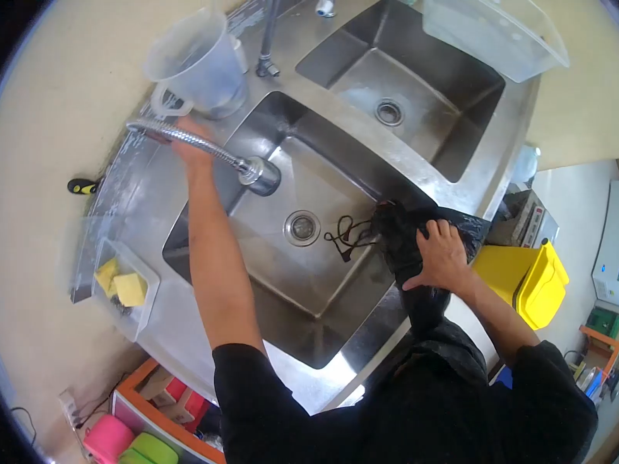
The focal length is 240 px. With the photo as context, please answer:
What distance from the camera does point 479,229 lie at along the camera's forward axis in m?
0.426

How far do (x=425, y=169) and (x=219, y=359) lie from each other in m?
0.499

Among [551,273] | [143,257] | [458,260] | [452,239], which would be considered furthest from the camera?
[551,273]

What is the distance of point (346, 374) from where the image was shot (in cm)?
47.4

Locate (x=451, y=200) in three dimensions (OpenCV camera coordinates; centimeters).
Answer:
(30.6, -7.1, 44.9)

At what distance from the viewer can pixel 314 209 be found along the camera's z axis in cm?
76.6

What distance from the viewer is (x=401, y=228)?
460 mm

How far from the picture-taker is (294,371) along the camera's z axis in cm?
46.8

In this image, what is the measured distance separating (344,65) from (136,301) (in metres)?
0.999

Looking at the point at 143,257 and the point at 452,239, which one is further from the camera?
the point at 143,257

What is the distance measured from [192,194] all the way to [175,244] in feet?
0.677

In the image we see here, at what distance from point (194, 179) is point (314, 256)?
516 millimetres

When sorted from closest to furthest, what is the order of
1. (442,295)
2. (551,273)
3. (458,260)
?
(458,260) < (442,295) < (551,273)

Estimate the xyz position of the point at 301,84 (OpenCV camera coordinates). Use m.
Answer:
(-0.026, -0.328, 0.456)

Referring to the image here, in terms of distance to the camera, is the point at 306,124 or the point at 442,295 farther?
the point at 306,124

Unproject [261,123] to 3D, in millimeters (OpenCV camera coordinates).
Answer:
(-159, -347, 699)

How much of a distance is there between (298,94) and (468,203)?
44.4cm

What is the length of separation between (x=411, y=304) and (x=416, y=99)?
76.3 centimetres

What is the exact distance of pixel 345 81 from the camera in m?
0.737

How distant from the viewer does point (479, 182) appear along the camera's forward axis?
0.435 meters

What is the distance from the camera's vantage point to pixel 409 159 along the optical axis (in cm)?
44.7

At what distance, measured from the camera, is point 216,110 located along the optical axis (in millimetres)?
411
